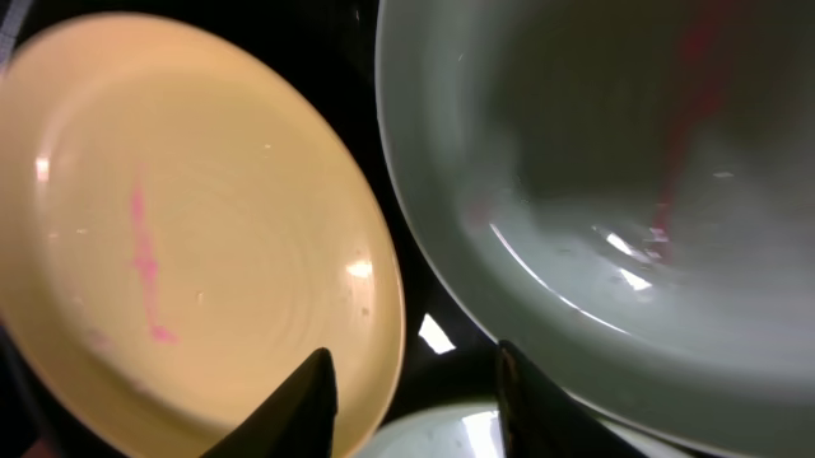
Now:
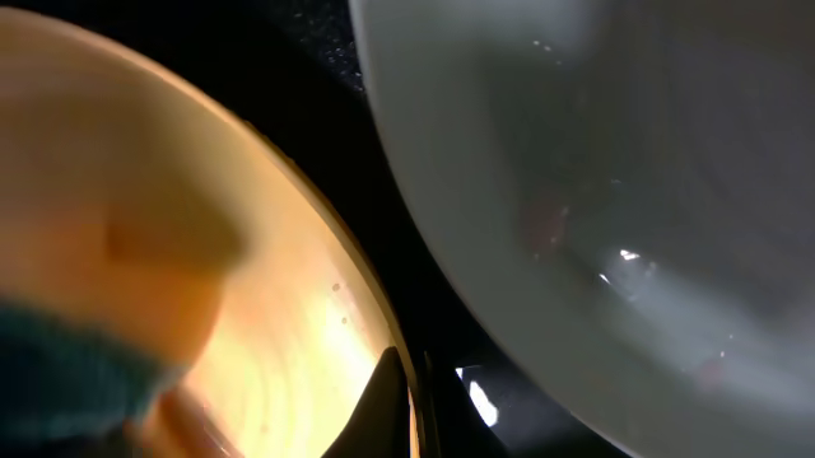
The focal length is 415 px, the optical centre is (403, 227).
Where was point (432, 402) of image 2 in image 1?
on the gripper
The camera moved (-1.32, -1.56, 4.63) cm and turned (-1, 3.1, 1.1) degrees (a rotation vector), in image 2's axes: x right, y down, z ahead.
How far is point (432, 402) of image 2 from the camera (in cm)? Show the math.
Same point in image 1: it moves with the camera, so can't triangulate
Depth ≈ 6.7 cm
